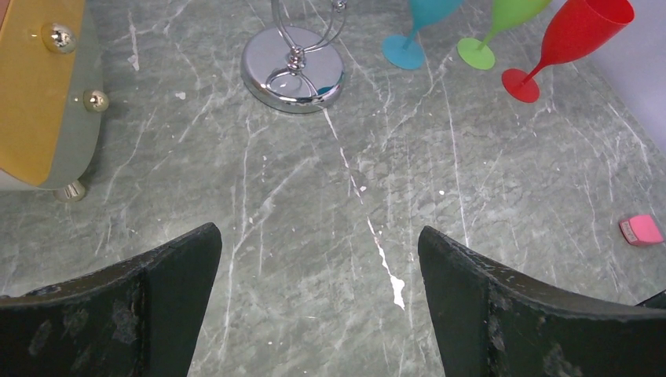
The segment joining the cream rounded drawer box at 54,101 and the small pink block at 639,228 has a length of 28.5 inches.
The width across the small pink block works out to 1.9 inches.
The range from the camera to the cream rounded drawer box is 10.7 inches.
